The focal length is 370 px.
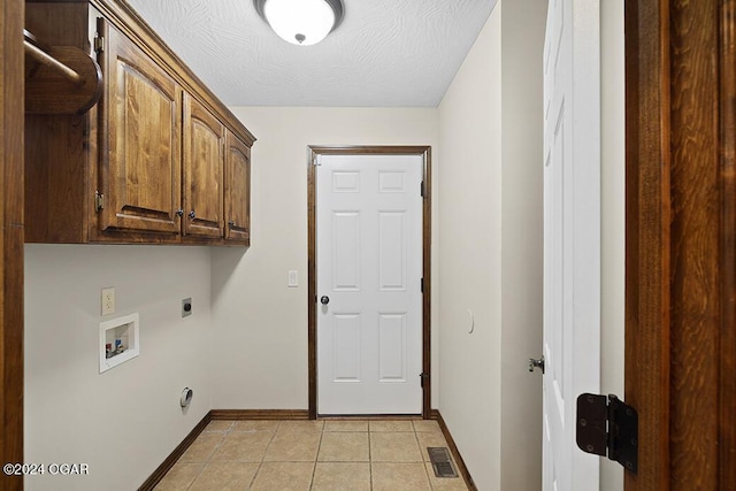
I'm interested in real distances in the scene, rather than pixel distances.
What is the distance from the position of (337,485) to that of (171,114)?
83.5 inches

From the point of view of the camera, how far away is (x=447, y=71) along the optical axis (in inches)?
93.0

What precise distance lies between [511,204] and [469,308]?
2.35ft

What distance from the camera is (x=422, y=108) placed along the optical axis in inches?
116

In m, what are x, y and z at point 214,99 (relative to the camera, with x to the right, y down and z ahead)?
(-0.88, -0.83, 2.12)

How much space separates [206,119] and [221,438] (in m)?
2.15

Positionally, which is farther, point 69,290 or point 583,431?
point 69,290

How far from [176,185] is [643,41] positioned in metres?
1.75

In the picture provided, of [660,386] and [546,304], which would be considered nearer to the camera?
[660,386]

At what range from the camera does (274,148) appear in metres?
2.95

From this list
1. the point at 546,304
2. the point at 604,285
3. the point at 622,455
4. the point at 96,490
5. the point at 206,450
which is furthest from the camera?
the point at 206,450

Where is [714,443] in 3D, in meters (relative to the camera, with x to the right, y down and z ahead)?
(0.39, 0.22, 0.42)

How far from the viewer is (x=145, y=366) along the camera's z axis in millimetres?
2068

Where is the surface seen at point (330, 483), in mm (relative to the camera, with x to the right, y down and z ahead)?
(-213, 1359, 2125)

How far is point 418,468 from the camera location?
227 cm

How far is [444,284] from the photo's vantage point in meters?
2.78

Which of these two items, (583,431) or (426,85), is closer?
(583,431)

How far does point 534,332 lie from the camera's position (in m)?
1.69

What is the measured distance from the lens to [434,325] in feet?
9.63

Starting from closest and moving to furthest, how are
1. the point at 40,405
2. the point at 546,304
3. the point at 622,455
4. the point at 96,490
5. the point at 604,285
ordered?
the point at 622,455
the point at 604,285
the point at 546,304
the point at 40,405
the point at 96,490

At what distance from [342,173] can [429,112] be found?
2.78 feet

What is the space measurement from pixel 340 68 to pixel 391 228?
122cm

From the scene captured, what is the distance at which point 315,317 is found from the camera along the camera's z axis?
2939 millimetres
